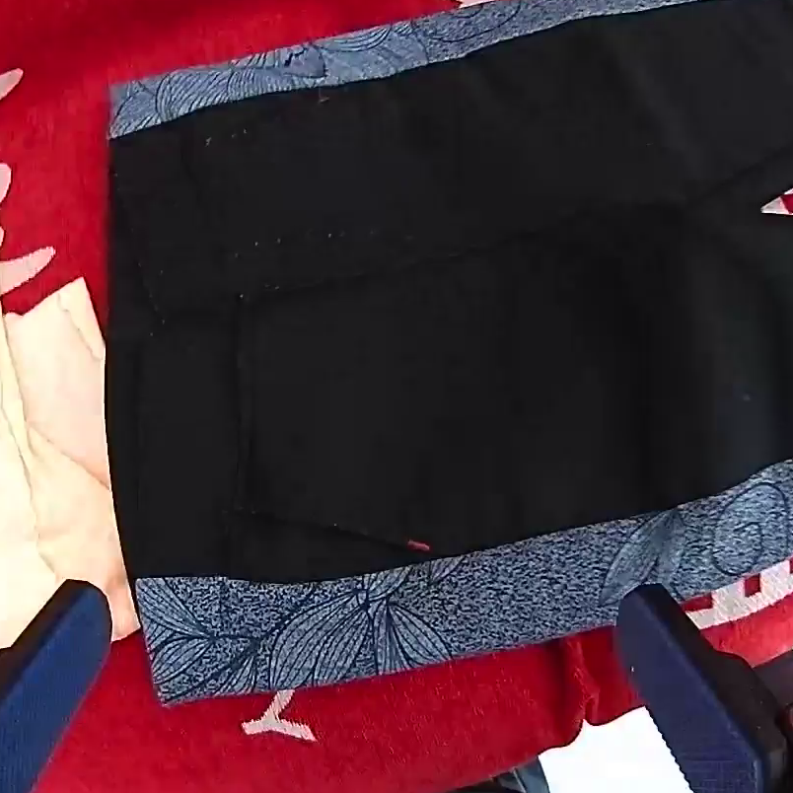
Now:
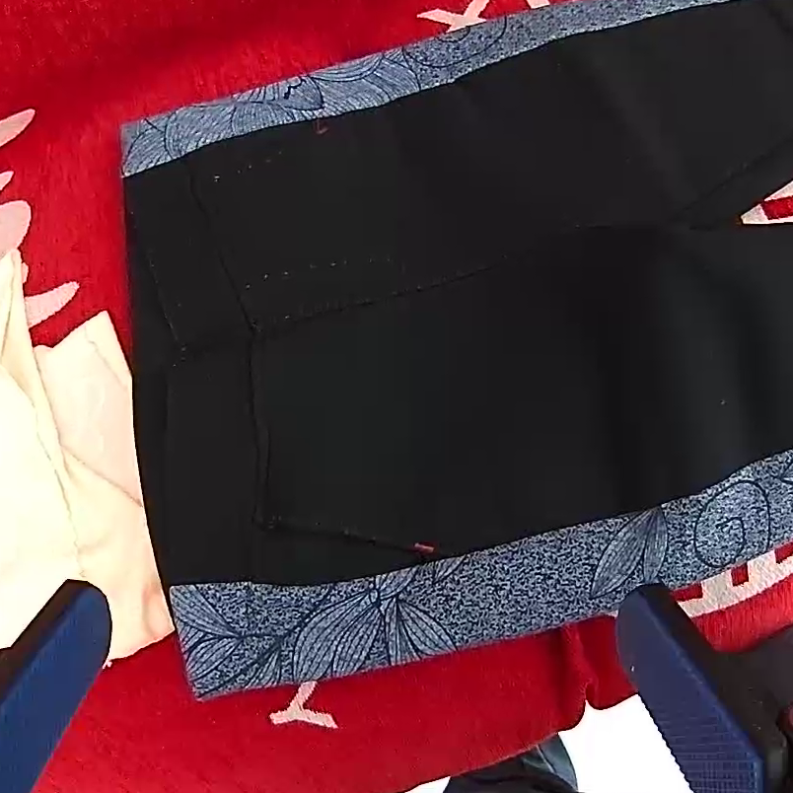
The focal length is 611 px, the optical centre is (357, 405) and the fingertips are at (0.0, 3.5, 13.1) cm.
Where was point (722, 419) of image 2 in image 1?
[745, 416]
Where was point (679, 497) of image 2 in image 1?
[697, 498]
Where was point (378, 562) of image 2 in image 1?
[368, 560]
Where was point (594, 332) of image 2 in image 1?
[610, 317]
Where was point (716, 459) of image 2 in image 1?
[739, 458]
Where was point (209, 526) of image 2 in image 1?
[186, 513]
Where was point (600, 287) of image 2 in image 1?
[616, 269]
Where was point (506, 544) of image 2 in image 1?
[510, 545]
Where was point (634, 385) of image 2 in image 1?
[653, 374]
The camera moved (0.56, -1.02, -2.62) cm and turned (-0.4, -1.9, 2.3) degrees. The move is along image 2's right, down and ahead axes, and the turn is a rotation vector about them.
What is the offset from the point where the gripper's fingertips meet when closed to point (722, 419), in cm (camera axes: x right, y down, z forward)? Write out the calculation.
In image 1: (745, 416)
Lens distortion: too large to triangulate
Estimated depth: about 24.4 cm
Right of the camera: about 16.7 cm
Down from the camera: about 0.6 cm
Offset = (right, down, depth) - fingertips = (16.7, 0.6, 24.4) - (0.0, 3.5, 13.1) = (16.7, -2.9, 11.3) cm
If I closed now, would that point be between the fingertips? no
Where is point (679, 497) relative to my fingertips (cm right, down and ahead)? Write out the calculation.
In image 1: (697, 498)
Lens distortion: too large to triangulate
Estimated depth: about 24.9 cm
Right of the camera: about 14.7 cm
Down from the camera: about 4.2 cm
Offset = (right, down, depth) - fingertips = (14.7, 4.2, 24.9) - (0.0, 3.5, 13.1) = (14.7, 0.7, 11.8) cm
If I closed now, would that point be between the fingertips? no
